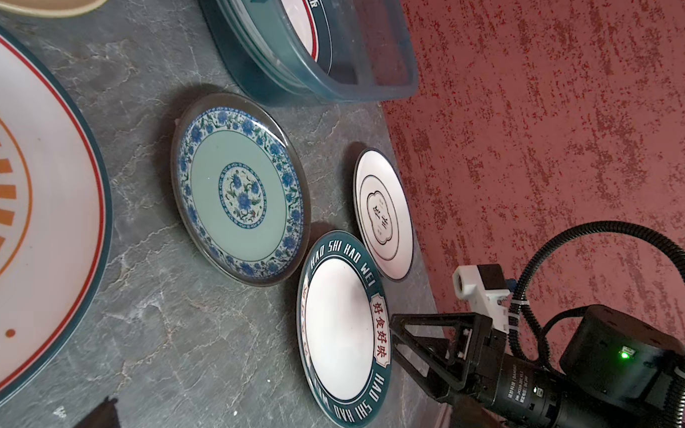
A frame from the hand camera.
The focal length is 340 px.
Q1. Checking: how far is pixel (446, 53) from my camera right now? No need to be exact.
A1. about 26 inches

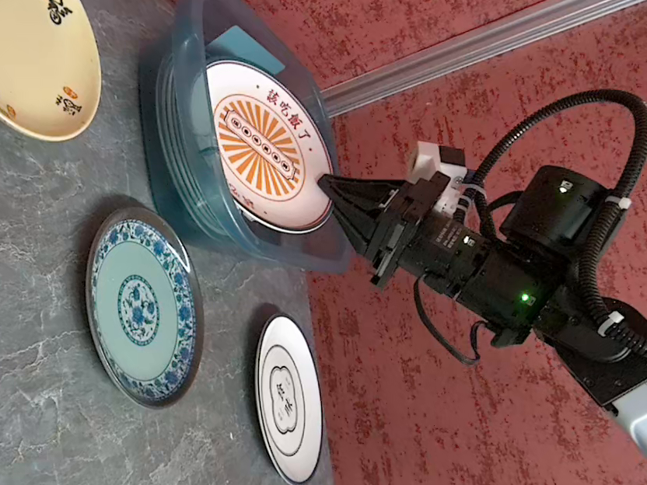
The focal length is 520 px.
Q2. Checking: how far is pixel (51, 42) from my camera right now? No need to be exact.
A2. about 14 inches

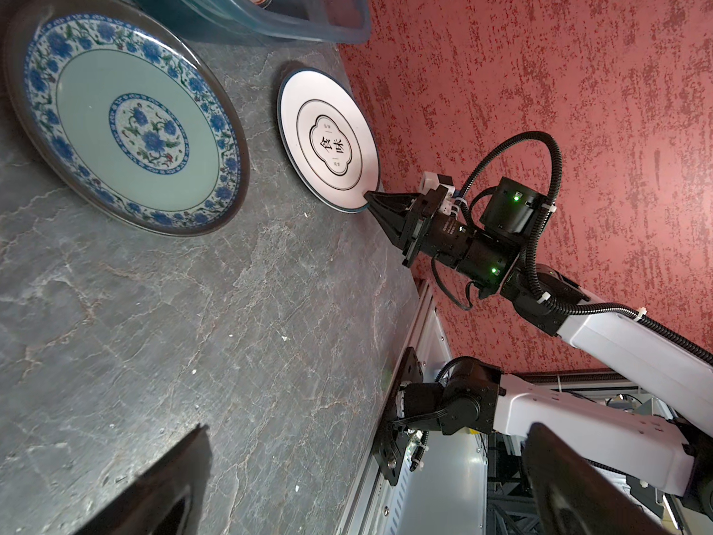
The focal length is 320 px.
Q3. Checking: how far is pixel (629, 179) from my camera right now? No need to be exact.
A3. about 21 inches

